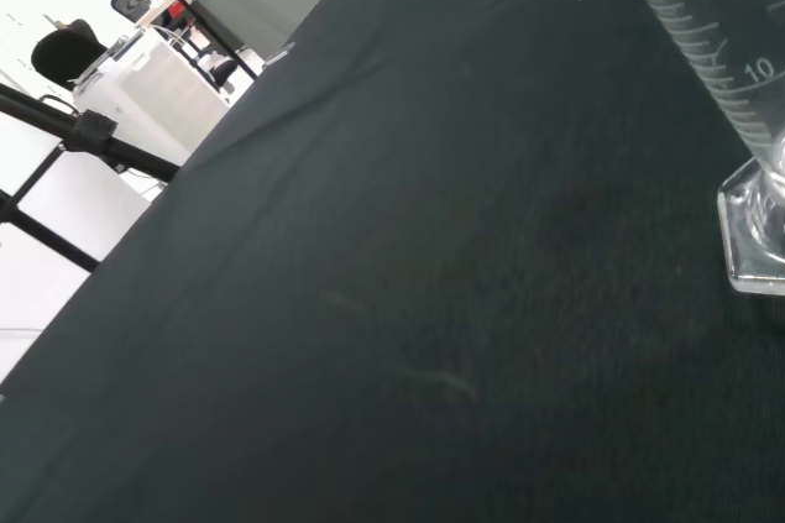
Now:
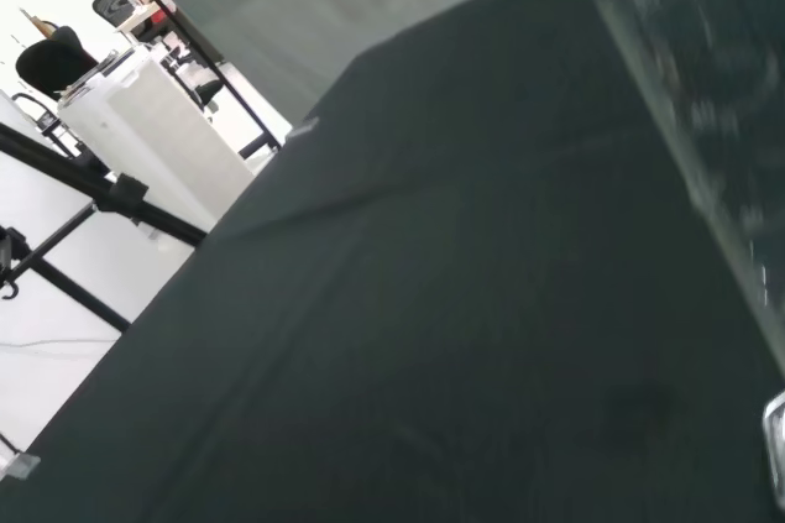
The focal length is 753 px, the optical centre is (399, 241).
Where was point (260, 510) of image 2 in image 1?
[188, 401]
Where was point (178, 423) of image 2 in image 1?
[128, 338]
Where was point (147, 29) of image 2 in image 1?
[166, 22]
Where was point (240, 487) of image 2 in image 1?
[173, 384]
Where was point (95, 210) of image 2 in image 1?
[63, 150]
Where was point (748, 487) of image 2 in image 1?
[697, 270]
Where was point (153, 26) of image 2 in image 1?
[172, 19]
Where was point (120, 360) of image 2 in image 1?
[88, 294]
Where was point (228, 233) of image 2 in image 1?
[199, 162]
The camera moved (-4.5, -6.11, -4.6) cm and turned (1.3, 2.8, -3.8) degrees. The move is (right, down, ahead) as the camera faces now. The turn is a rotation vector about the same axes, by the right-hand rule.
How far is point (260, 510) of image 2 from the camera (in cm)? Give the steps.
Match in image 1: (188, 401)
Lens distortion: small
Without the rotation = (188, 401) rotated by (-1.3, -2.8, 3.8) degrees = (136, 406)
Disparity in x = 136 − 260 = -124 px
Pixels from centre = 136 − 399 = -263 px
Depth = (focal length × move right − pixels from centre × move ahead) ÷ disparity = (753 × (-4.5) − (-263) × (-4.6)) ÷ (-124) = (-3388.5 − 1209.8) ÷ (-124) = -4598.3 ÷ (-124) = 37.1 cm
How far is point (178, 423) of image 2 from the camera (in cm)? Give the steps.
Match in image 1: (128, 338)
Lens distortion: small
Without the rotation = (128, 338) rotated by (-1.3, -2.8, 3.8) degrees = (78, 338)
Disparity in x = 78 − 178 = -100 px
Pixels from centre = 78 − 399 = -321 px
Depth = (focal length × move right − pixels from centre × move ahead) ÷ disparity = (753 × (-4.5) − (-321) × (-4.6)) ÷ (-100) = (-3388.5 − 1476.6) ÷ (-100) = -4865.1 ÷ (-100) = 48.7 cm
